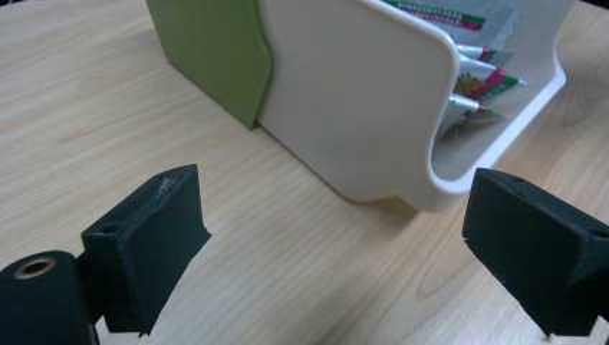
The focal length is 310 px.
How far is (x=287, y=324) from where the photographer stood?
14.5 centimetres

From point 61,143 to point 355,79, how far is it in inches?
8.13

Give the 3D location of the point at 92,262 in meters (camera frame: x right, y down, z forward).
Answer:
(-0.042, 0.018, 0.061)

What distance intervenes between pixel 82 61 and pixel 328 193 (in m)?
0.25

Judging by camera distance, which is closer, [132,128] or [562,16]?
[562,16]

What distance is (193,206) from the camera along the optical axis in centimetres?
8.5

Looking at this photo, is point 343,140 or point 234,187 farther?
point 234,187

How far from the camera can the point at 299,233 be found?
0.17m

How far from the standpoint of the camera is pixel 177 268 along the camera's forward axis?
7.8cm

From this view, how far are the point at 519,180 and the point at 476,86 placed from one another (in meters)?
0.11

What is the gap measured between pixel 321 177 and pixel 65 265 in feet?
0.49

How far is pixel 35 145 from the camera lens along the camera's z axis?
0.21 metres

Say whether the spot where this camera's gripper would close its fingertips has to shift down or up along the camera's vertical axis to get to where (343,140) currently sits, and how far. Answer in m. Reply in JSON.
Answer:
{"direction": "up", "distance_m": 0.024}

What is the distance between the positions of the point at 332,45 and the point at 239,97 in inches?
3.74

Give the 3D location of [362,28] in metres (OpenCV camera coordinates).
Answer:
(0.020, -0.051, 0.108)

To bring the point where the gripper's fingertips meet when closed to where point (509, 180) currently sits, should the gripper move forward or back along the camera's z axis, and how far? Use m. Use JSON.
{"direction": "back", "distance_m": 0.039}

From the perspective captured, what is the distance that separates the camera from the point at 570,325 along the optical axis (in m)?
0.06

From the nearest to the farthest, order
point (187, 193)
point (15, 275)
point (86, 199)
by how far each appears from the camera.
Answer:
point (15, 275)
point (187, 193)
point (86, 199)

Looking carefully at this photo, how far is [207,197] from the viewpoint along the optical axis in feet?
0.61

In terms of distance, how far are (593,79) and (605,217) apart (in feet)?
0.51

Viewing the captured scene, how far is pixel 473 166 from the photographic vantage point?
0.433 ft

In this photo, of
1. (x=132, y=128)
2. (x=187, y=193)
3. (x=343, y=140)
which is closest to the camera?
(x=187, y=193)

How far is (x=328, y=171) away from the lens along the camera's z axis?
18.3 centimetres

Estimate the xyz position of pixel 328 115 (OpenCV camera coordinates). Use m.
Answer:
(0.011, -0.028, 0.152)

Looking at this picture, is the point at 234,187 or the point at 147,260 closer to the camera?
the point at 147,260

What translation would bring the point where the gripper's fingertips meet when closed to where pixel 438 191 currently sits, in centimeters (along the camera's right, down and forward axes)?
(4.4, 0.0, 1.0)

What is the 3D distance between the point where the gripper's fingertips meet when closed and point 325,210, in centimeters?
7.0
